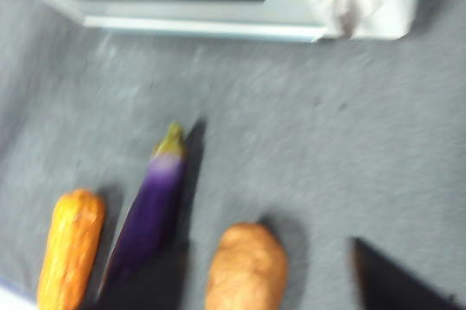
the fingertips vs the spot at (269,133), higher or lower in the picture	lower
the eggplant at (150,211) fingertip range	10 inches
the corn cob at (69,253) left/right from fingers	7 inches left
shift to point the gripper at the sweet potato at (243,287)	1 inch left; 4 inches down
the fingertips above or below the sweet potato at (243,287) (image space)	above
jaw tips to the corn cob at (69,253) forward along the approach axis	8 inches
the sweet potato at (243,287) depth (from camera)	11 inches
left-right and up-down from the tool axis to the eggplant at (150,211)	4 inches left, then 4 inches down
